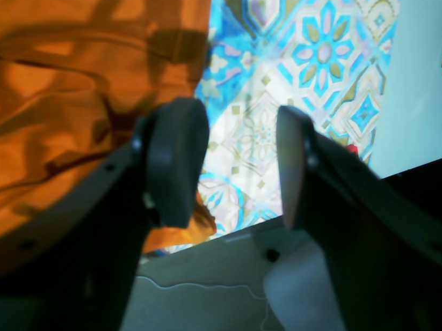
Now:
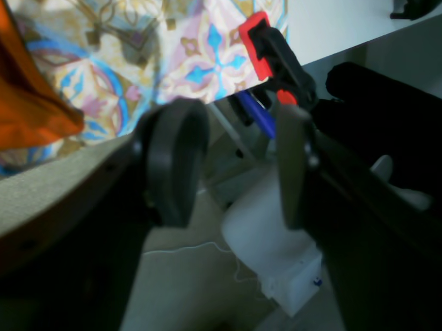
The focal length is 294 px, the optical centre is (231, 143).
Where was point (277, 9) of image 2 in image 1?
[366, 141]
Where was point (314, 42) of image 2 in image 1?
[392, 163]
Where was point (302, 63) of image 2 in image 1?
[381, 177]
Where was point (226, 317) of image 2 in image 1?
out of view
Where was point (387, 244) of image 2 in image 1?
on the gripper
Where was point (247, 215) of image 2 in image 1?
[291, 274]
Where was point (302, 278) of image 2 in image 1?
out of view
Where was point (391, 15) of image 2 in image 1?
out of view
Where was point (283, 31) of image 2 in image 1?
[367, 156]
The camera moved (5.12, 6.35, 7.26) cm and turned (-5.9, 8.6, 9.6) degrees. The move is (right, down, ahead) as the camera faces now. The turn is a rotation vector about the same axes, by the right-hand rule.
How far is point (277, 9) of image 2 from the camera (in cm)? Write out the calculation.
Same point in image 1: (366, 141)
Lens distortion: small
Corrected for the turn = (366, 141) rotated by (5.9, -8.6, -9.6) degrees = (312, 94)
Shift in y = 94 - 9 = 85 px
Pixels from centre = 94 - 143 = -49 px
Depth = (focal length * move down - pixels from centre * move ahead) / shift = (294 * 6.35 - (-49) * 7.26) / 85 = (1866.9 - (-355.74)) / 85 = 2222.64 / 85 = 26.1 cm
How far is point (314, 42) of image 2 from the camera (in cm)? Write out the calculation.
Same point in image 1: (392, 163)
Lens distortion: small
Corrected for the turn = (392, 163) rotated by (5.9, -8.6, -9.6) degrees = (338, 111)
Shift in y = 111 - 42 = 69 px
Pixels from centre = 111 - 143 = -32 px
Depth = (focal length * move down - pixels from centre * move ahead) / shift = (294 * 6.35 - (-32) * 7.26) / 69 = (1866.9 - (-232.32)) / 69 = 2099.22 / 69 = 30.4 cm
